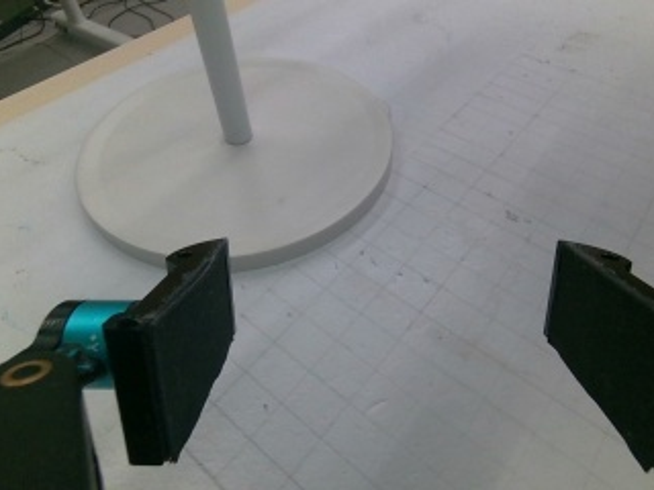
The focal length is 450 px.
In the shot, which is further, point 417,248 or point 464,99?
point 464,99

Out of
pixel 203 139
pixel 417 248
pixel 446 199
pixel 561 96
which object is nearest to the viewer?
pixel 417 248

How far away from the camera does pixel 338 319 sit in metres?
0.224

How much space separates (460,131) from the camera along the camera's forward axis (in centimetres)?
31.5

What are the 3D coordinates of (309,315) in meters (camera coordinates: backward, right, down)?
(-0.226, -0.008, 0.036)

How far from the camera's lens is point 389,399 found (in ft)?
0.649

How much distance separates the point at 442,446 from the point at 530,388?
0.050 meters

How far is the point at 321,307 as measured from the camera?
229 mm

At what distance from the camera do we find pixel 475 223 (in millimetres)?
260

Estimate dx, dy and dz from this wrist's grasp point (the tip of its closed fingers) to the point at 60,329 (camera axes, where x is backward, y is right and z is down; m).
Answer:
(0.032, -0.062, 0.008)

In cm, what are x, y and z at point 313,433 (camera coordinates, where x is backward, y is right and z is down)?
(-19.0, -0.5, 8.1)

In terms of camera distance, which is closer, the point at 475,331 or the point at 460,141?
the point at 475,331

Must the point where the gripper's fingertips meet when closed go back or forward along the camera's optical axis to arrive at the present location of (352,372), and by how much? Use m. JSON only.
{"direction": "forward", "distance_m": 0.093}

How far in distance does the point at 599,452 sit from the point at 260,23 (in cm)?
43.0

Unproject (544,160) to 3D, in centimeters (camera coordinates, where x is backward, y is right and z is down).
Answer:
(-29.3, 14.8, -5.7)

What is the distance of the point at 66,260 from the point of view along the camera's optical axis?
0.256 meters

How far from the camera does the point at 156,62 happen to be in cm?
39.2

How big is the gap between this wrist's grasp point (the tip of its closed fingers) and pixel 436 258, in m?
0.140

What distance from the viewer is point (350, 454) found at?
184 mm

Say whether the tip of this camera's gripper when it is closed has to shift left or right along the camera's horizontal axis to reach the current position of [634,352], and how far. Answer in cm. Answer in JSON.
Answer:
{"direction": "right", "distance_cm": 3.7}

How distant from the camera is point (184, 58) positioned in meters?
0.394

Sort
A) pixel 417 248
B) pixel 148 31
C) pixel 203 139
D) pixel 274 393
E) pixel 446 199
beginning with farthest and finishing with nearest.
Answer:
pixel 148 31
pixel 203 139
pixel 446 199
pixel 417 248
pixel 274 393

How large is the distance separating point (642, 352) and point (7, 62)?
202.8 cm

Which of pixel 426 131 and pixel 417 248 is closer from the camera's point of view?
pixel 417 248

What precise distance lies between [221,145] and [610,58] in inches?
13.31

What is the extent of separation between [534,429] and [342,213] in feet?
0.474

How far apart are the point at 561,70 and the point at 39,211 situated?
403 mm
